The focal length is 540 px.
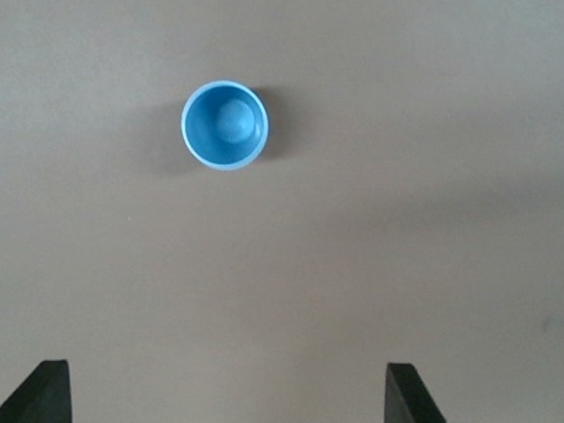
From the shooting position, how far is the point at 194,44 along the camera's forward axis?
56.2 centimetres

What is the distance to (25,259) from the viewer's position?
607 mm

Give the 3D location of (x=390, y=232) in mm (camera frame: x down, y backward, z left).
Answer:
(24, -614, -122)

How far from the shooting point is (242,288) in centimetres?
62.3

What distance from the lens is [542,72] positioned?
58.0cm

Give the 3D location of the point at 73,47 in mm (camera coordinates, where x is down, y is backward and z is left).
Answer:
(-175, -557, 223)

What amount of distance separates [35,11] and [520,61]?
52.0 cm

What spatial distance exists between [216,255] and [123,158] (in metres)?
0.150

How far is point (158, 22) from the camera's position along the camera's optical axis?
0.555m

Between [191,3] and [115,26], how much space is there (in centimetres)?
8.5

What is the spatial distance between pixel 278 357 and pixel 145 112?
1.059 feet

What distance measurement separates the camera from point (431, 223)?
0.613m

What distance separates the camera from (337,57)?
0.569 m

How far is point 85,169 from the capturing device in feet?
1.924

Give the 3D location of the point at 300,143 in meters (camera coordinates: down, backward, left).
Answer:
(-0.075, -0.588, -0.020)

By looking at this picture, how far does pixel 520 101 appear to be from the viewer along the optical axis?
0.586 m

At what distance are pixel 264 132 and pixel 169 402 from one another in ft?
1.169

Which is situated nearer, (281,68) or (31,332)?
(281,68)

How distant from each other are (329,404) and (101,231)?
0.342 meters

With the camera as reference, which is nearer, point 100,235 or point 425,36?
point 425,36
